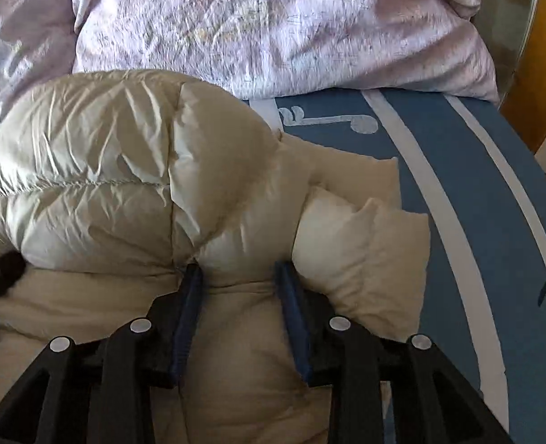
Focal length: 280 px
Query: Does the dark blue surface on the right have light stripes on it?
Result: Yes, it does
Query: The spot at 208,18 and the jacket at 98,163: distance?
Result: About 0.20 m
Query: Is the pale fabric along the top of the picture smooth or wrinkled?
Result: Wrinkled
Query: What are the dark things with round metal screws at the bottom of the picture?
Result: Gripper fingers
